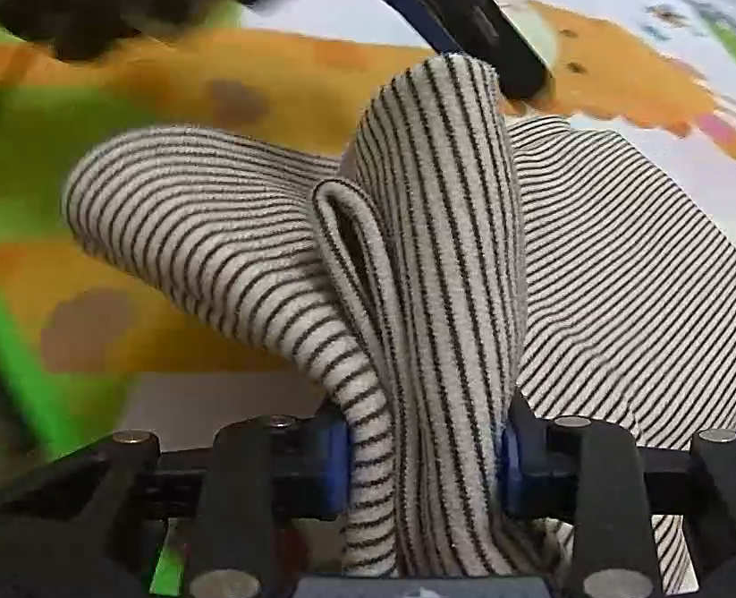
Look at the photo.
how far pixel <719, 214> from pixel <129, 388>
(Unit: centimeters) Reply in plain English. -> It comes to 39.7 centimeters.
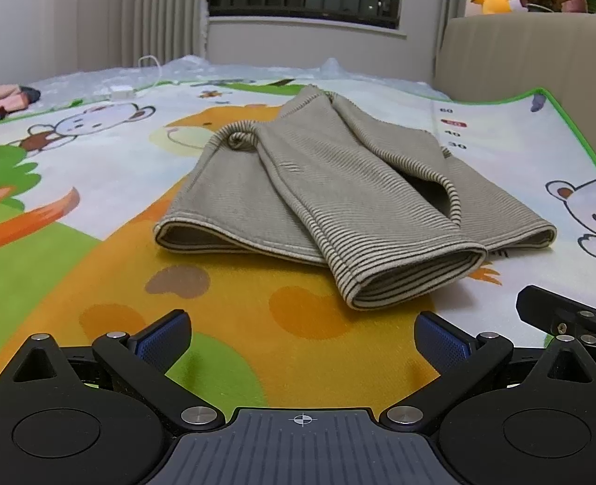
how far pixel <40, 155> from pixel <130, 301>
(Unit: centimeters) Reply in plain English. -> It comes to 36.3 centimeters.
